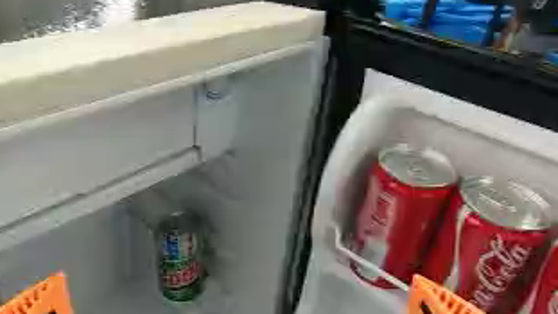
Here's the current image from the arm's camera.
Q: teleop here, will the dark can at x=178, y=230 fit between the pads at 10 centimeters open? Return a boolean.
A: true
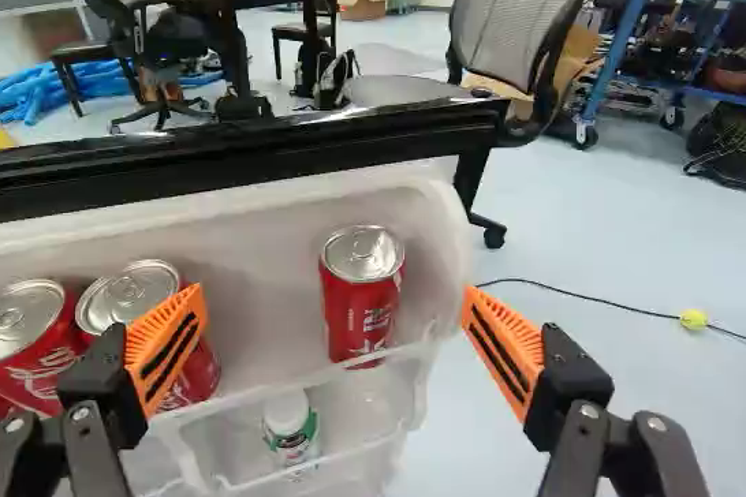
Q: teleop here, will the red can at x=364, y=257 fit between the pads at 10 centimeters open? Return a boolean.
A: true
